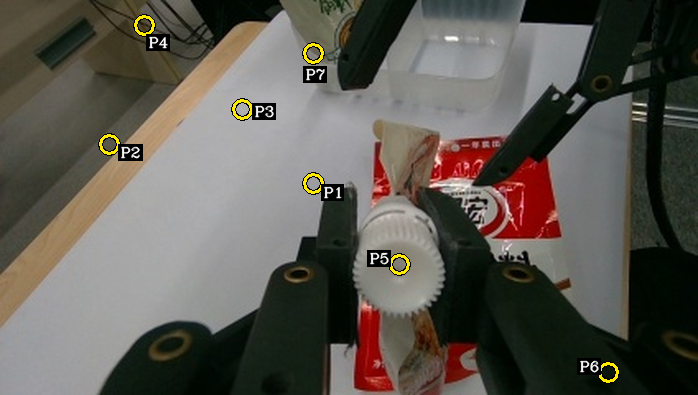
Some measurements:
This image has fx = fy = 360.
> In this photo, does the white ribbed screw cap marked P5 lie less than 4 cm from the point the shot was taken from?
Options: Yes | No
No
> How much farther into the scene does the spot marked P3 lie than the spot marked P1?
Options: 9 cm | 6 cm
9 cm
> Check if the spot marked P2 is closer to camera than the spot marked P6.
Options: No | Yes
No
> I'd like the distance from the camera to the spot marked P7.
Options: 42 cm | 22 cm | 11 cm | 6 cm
42 cm
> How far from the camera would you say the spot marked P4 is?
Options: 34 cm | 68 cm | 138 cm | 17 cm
138 cm
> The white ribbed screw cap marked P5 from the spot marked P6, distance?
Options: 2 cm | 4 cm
4 cm
